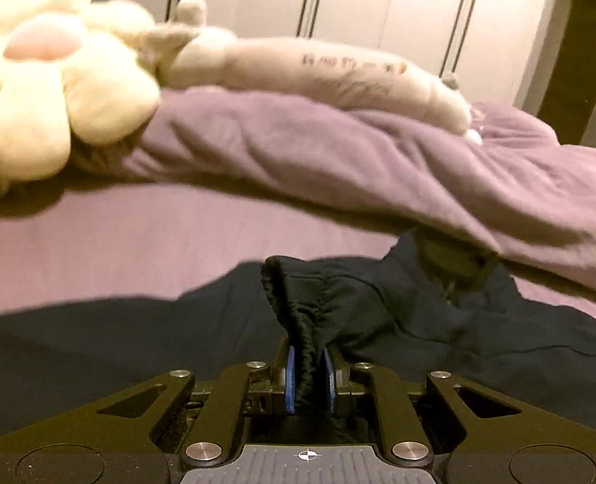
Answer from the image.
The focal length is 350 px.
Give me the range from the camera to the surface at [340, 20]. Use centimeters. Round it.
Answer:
161 cm
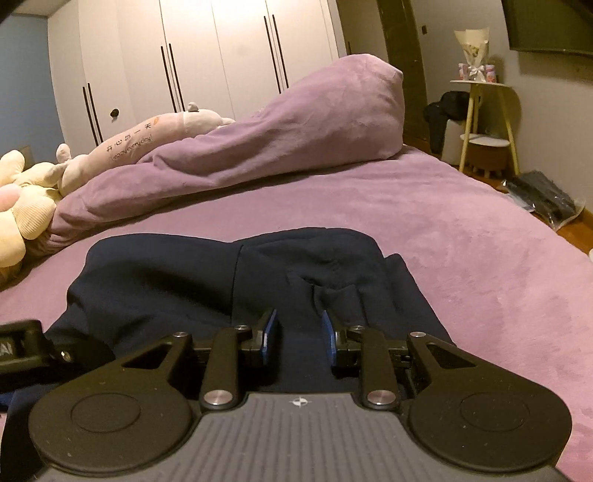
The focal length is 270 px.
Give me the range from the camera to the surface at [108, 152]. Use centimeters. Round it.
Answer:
63 cm
